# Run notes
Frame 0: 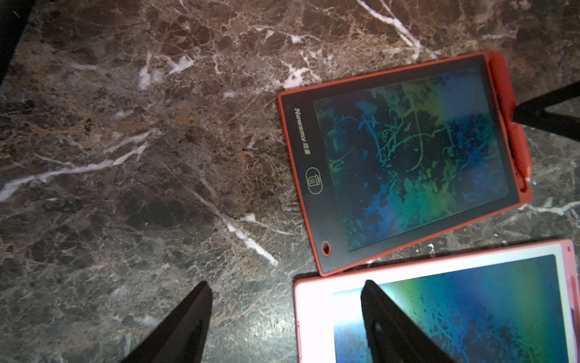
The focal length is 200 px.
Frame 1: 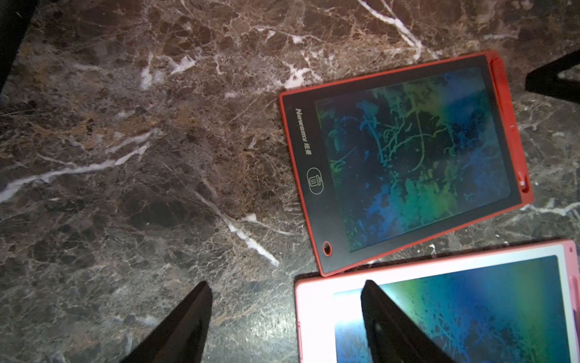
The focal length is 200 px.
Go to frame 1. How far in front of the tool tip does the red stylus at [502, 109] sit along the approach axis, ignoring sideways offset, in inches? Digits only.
5.5
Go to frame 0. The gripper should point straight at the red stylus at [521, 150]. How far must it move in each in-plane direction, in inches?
9.0 to the right, then 0.8 up
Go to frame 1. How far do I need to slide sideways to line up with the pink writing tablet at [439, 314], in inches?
5.2 to the right
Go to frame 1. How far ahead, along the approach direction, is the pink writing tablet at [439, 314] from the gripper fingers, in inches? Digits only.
1.7
